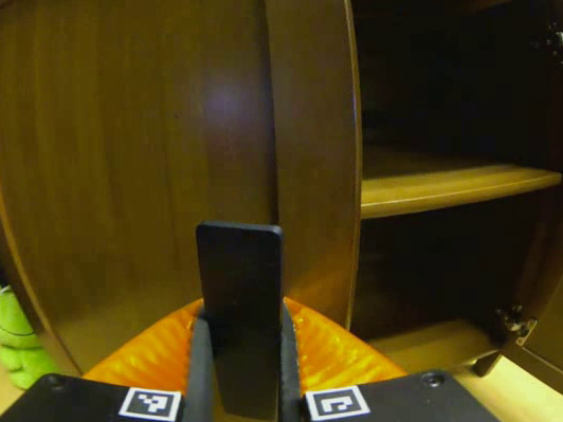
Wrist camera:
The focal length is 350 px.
Query: Camera-to-point 23,233 range?
Result: 0.206 meters
Query: does point 448,33 sit further than 0.7 meters away from the lens
True or false?
Result: False
Query: Tell me whether point 21,89 is closer to the camera than point 407,244. True or false?
Result: True
Query: Between point 413,153 and point 192,128, what's closest to the camera?
Result: Point 192,128
